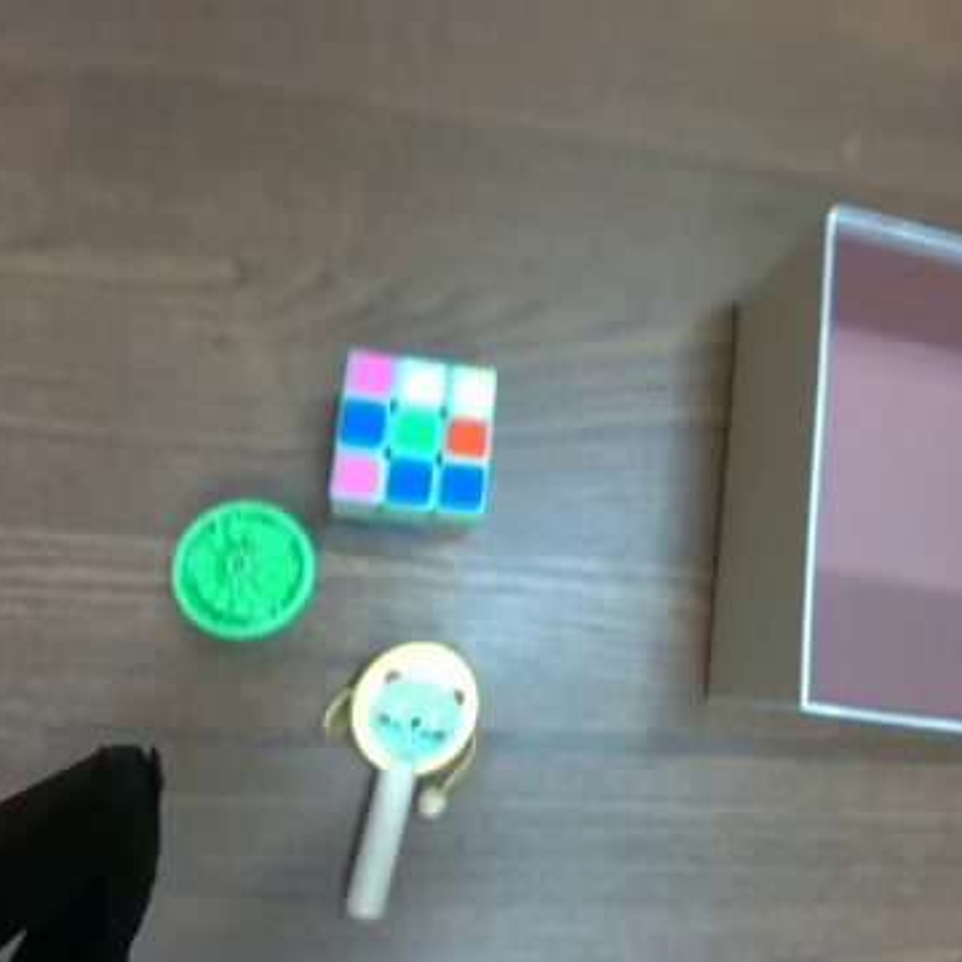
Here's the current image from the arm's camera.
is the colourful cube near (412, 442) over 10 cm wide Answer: No.
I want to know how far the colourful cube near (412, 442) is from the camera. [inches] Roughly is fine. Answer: 12 in from the camera.
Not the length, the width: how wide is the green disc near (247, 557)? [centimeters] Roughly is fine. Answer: Just about 5 cm.
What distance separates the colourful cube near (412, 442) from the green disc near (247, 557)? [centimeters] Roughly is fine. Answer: Somewhere around 8 cm.
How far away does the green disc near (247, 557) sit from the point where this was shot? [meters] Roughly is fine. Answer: It's about 0.33 m away.
